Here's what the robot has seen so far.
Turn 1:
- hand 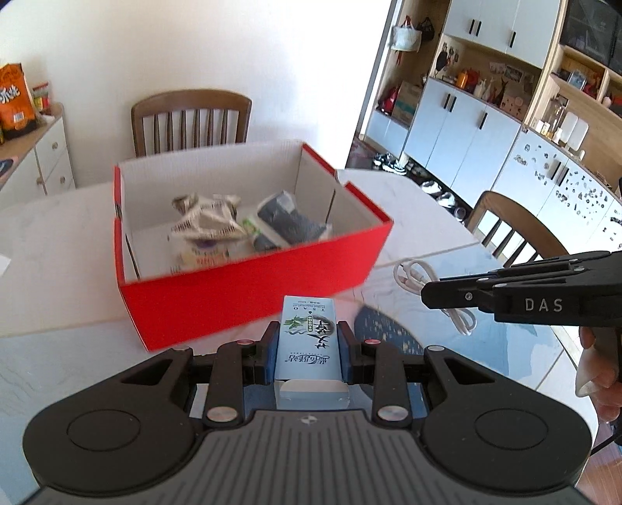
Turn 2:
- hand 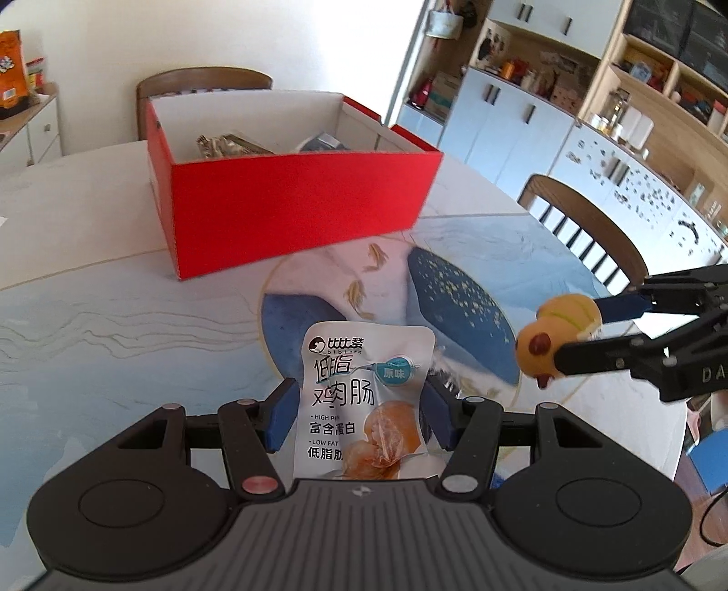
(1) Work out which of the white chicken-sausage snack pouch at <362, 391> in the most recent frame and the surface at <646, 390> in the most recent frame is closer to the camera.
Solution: Closer: the white chicken-sausage snack pouch at <362, 391> in the most recent frame
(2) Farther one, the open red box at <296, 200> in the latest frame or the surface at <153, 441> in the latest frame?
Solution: It's the open red box at <296, 200> in the latest frame.
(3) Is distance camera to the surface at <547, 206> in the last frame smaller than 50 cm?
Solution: no
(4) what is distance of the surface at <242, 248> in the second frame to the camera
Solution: 28.0 cm, roughly.
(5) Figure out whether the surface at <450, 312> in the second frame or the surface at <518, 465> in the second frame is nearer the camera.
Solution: The surface at <518, 465> in the second frame, it seems.
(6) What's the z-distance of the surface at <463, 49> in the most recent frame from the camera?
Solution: I'd say 222.1 cm.
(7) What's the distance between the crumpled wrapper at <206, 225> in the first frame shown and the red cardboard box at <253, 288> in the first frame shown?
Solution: Somewhere around 9.5 cm.
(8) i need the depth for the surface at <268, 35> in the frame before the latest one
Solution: Its depth is about 84.6 cm.
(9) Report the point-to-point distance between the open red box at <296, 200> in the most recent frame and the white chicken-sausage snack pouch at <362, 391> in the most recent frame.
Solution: Just about 18.6 cm.
